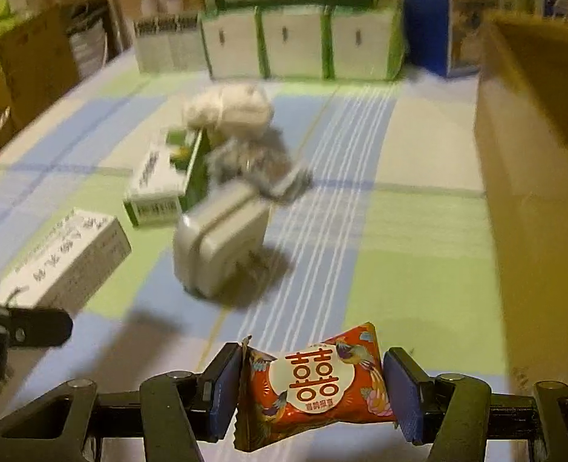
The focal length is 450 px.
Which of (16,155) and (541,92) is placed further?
(16,155)

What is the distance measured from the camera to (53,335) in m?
0.170

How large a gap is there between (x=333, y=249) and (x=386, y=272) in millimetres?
43

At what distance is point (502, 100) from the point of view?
0.269 m

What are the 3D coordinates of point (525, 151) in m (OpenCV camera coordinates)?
(0.124, -0.042, 0.209)

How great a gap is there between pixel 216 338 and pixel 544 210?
0.196 metres

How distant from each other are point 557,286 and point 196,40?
0.572 meters

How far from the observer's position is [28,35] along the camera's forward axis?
3.621 feet

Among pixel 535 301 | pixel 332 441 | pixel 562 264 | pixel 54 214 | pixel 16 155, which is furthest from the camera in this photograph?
pixel 16 155

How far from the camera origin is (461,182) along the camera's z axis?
36.2 cm

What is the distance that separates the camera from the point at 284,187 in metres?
0.363

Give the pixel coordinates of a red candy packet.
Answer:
(316, 389)

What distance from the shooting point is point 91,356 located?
26.5cm

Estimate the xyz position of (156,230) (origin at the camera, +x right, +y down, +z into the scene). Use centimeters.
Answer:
(-10.4, -0.1, 36.1)

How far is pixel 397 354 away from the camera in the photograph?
125 millimetres

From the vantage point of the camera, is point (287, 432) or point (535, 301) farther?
point (535, 301)

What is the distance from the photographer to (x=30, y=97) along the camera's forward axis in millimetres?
1155

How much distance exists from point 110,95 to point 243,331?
48.0cm
